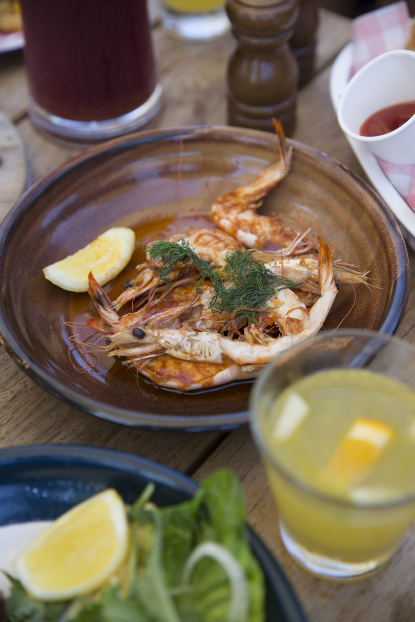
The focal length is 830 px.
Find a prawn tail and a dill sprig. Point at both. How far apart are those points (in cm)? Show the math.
Prawn tail: pixel (283, 145), depth ≈ 52.7 cm
Dill sprig: pixel (233, 274), depth ≈ 48.5 cm
Gap in the image plane ≈ 9.0 cm
Depth gap = 52.7 − 48.5 = 4.2 cm
Straight-line distance = √(gap in the image plane² + depth gap²) = √(9.0² + 4.2²) = 9.9 cm
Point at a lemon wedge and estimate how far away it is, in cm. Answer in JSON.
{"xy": [76, 550], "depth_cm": 37.6}
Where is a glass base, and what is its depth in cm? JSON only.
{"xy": [97, 126], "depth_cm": 61.1}
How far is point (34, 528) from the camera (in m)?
0.40
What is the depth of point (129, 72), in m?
0.59
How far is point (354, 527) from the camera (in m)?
0.36
